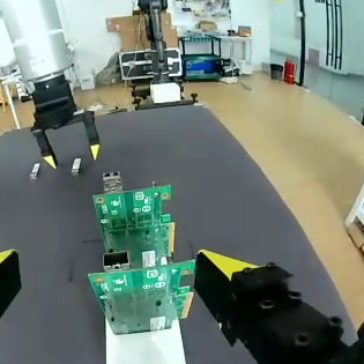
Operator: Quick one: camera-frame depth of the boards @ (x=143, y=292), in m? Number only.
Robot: 0.15
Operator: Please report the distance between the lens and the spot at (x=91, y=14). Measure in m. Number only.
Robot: 3.01
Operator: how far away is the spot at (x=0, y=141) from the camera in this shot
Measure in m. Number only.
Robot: 0.59
